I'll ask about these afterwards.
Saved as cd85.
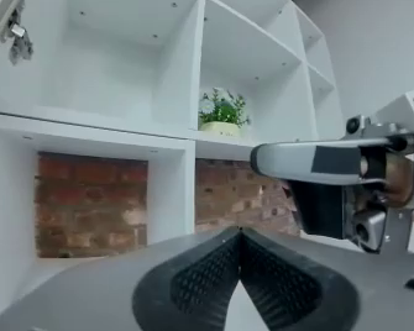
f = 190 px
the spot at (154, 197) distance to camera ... 407 millimeters
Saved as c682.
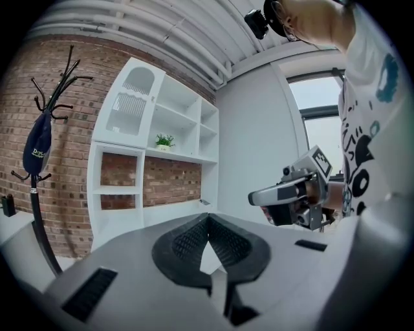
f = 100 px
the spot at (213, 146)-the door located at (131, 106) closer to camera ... the door located at (131, 106)
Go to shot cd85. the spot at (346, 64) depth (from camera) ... 847 millimeters
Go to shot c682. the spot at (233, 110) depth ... 1313 millimeters
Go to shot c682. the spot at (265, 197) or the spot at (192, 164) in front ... the spot at (265, 197)
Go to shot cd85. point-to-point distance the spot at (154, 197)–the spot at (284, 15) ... 808 millimeters
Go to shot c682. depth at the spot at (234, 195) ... 1181 millimeters
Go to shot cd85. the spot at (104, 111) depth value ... 434 millimeters
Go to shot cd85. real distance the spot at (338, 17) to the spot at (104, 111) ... 1504 millimeters
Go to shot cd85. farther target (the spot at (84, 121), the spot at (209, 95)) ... the spot at (209, 95)
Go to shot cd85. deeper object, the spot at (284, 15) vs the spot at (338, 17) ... the spot at (338, 17)
